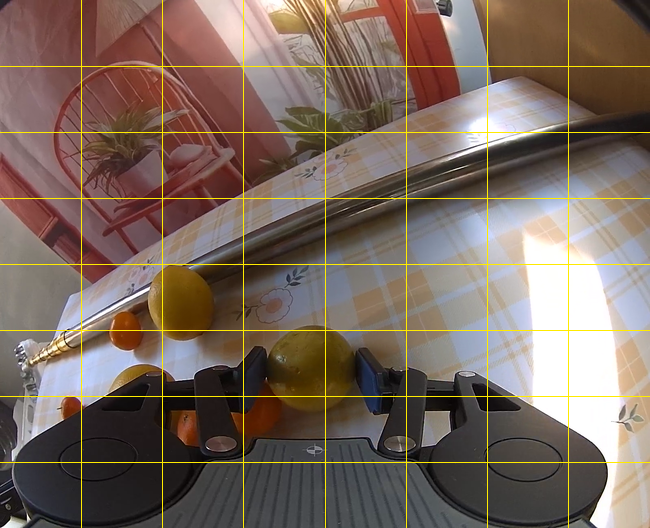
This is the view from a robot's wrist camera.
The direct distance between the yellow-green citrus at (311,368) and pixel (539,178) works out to 22.0 cm.
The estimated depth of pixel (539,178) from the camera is 17.7 cm.
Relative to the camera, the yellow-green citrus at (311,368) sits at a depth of 12.4 cm.
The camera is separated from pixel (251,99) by 50.6 cm.
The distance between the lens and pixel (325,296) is 20.9 cm.
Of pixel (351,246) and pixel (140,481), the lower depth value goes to pixel (140,481).
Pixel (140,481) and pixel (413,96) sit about 63.6 cm from each other.
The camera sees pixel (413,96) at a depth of 48.1 cm.
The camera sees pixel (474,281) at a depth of 16.4 cm.
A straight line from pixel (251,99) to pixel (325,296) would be 48.9 cm long.
